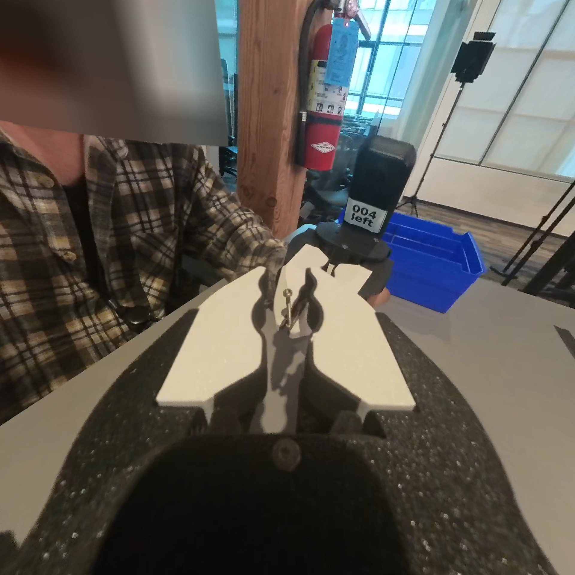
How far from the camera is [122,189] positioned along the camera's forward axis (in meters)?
0.326

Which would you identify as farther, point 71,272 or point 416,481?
point 71,272

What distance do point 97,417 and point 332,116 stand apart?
0.770m

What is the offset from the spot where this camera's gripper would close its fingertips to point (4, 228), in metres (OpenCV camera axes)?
(-0.284, -0.050, 0.098)

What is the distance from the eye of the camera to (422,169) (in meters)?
4.159

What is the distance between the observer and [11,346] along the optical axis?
0.255m

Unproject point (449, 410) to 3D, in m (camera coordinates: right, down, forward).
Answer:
(0.041, 0.031, 0.062)

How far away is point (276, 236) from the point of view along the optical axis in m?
0.838

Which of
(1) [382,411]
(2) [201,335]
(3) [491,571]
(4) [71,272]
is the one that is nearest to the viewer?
(3) [491,571]

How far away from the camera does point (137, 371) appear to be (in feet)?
0.227

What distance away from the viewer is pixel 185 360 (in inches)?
2.87

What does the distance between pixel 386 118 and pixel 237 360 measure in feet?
16.358

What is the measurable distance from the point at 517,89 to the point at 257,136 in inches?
193.91

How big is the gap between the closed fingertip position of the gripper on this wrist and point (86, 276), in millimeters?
311

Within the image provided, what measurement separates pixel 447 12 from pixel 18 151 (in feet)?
16.118

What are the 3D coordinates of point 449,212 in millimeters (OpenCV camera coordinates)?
(2818, -1308, 4207)

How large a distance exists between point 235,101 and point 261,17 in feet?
3.756

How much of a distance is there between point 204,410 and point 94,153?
0.359m

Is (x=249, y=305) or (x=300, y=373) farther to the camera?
(x=300, y=373)

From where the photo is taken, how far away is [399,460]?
0.049m

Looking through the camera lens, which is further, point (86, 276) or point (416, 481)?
point (86, 276)

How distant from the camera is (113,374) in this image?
0.267 metres

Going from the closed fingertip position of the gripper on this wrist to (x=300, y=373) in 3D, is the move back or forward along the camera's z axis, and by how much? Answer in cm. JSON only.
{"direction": "forward", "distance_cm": 15.9}

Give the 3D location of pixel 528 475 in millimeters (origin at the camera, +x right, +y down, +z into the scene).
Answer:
(243, 189, 243)

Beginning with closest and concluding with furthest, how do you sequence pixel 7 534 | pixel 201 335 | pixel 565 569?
pixel 201 335, pixel 7 534, pixel 565 569

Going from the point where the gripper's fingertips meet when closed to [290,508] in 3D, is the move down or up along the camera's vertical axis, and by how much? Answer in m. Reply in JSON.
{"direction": "down", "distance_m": 0.048}

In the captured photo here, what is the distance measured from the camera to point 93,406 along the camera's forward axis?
23.8cm
